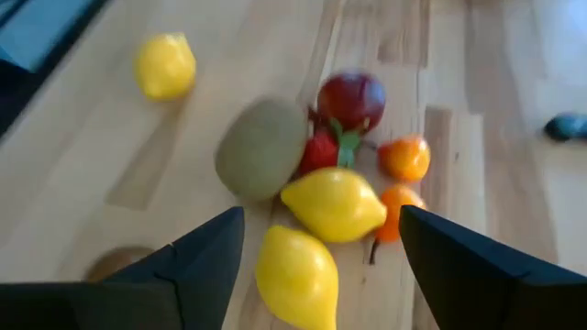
Is the greenish-brown kiwi at (x=261, y=148) more than 0.6 inches off the line the gripper points along? (yes/no)

Yes.

Which direction should the gripper move sideways to give the dark red fruit at (x=352, y=97) a wide berth?

Left.

To bring the greenish-brown kiwi at (x=261, y=148) over to the dark red fruit at (x=352, y=97), does the robot need to move it down or up in the image?

Up.

Would the gripper's fingertips pass the dark red fruit at (x=352, y=97) on a forward move of 6 inches? (yes/no)

Yes.

